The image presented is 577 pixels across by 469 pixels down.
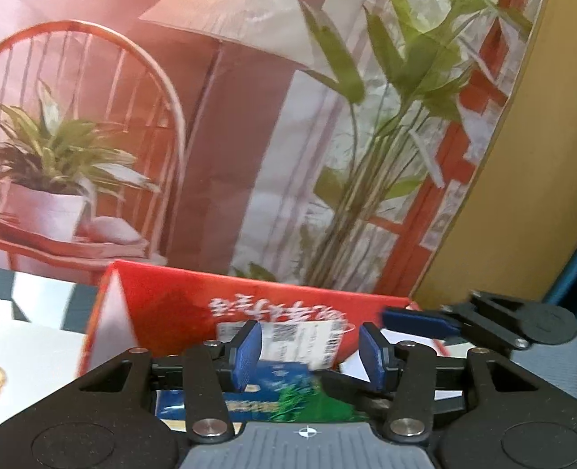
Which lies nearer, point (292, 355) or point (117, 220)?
point (292, 355)

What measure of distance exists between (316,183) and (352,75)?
16.7 centimetres

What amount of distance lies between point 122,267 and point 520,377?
0.838 ft

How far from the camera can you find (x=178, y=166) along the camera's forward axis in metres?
0.431

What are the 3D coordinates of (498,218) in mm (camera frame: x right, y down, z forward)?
(386, -34, 529)

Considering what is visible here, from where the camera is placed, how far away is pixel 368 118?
452 mm

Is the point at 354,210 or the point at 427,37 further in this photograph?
the point at 354,210

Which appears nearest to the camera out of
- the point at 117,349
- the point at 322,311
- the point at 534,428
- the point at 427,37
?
the point at 534,428

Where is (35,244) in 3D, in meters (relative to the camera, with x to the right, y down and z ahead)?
(-0.409, 0.010, 0.424)

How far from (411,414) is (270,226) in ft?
1.513

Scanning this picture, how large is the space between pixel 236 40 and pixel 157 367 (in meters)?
0.392

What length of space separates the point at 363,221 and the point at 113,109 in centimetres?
41.6

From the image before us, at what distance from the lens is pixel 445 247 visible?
0.611 meters

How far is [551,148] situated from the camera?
1.480ft

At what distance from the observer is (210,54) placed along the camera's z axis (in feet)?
1.194

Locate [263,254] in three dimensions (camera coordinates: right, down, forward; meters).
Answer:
(-0.041, 0.031, 0.536)

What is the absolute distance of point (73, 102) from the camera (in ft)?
1.130

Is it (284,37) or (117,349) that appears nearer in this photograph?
(117,349)

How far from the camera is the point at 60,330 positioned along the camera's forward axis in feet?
0.934

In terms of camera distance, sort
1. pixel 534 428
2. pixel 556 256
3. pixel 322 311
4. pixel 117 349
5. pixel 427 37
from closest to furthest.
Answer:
pixel 534 428, pixel 117 349, pixel 322 311, pixel 427 37, pixel 556 256

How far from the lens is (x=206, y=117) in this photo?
15.97 inches

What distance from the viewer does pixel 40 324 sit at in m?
0.277

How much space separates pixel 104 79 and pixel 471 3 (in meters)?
0.538
